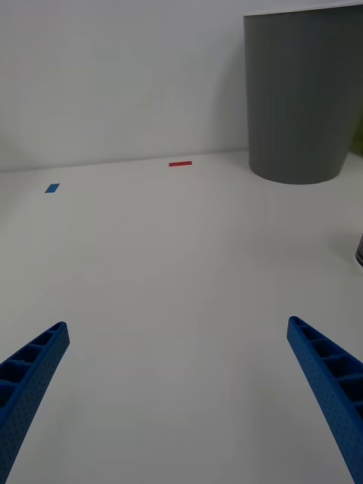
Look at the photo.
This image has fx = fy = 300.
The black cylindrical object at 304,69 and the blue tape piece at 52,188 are 44.9 cm apart.
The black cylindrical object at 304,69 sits 37.7 cm from the camera.
